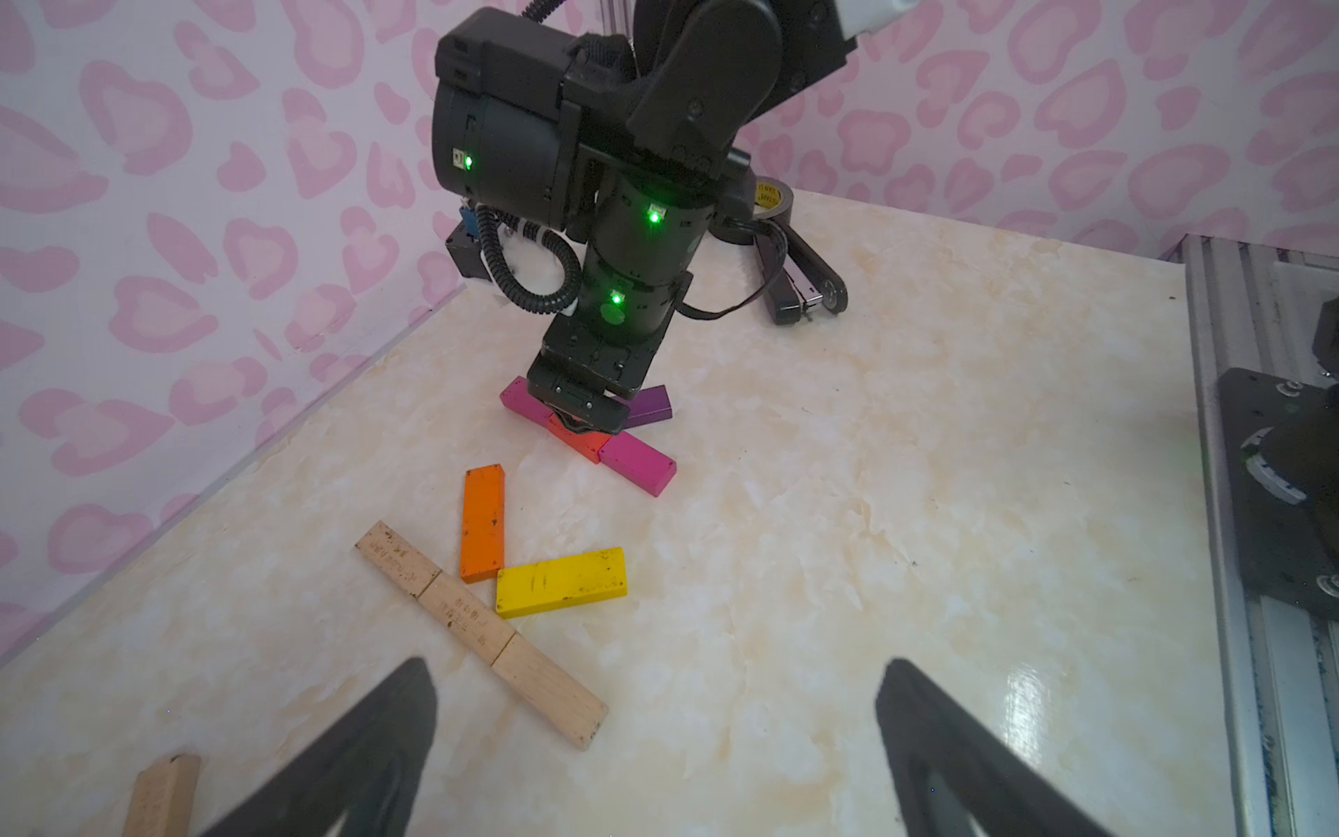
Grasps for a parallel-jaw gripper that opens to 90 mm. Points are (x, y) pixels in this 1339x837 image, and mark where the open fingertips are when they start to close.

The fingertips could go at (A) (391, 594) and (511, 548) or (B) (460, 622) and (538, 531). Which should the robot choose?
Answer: A

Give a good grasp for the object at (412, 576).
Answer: [[446, 652], [524, 553]]

